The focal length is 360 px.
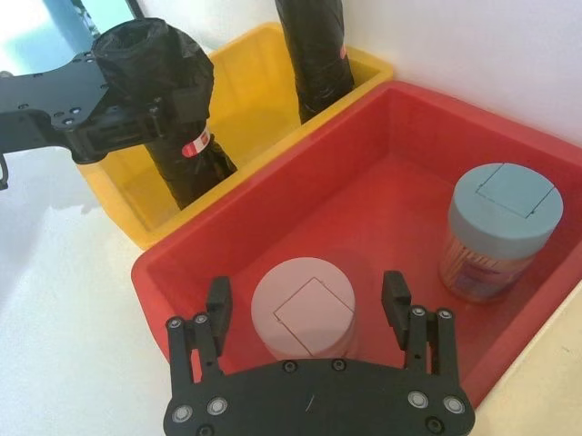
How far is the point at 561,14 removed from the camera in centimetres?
19.5

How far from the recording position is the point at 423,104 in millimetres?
267

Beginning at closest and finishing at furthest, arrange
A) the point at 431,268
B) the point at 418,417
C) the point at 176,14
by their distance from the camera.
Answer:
the point at 418,417, the point at 431,268, the point at 176,14

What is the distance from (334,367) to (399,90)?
0.772 ft

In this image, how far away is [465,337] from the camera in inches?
8.47

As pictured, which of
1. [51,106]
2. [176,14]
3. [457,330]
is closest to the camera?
[51,106]

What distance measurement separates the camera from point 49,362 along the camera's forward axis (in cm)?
27.3

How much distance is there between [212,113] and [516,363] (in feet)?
1.145

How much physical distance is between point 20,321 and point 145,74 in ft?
0.816

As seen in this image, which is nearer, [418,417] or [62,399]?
[418,417]

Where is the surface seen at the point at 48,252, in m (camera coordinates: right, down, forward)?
(-0.231, 0.032, 0.336)

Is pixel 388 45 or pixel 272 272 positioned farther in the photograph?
pixel 388 45

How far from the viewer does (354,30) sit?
0.314 metres

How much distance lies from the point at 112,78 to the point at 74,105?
26 millimetres

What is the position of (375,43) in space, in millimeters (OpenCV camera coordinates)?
(71, -151, 305)

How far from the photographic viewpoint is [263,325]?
6.47 inches

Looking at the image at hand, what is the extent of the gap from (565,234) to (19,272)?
1.461 ft

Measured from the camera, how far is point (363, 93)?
0.930 ft

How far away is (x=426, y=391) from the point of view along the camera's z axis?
97mm

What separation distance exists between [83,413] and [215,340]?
0.179m

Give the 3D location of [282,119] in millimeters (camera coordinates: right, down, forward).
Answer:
(-11, -109, 394)

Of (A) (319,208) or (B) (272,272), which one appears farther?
(A) (319,208)

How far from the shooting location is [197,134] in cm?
24.1
